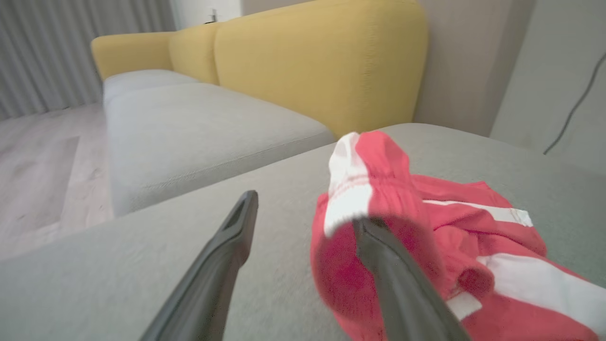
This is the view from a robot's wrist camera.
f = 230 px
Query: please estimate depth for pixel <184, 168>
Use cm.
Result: ~46.6 cm
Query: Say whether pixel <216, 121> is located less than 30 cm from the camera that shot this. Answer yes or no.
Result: no
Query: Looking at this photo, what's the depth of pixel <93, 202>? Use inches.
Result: ~38.0 in
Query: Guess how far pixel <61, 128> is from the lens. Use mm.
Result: ~1875 mm
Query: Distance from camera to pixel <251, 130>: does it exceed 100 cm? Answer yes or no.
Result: no
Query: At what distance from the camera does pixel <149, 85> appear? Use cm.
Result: ~128.1 cm
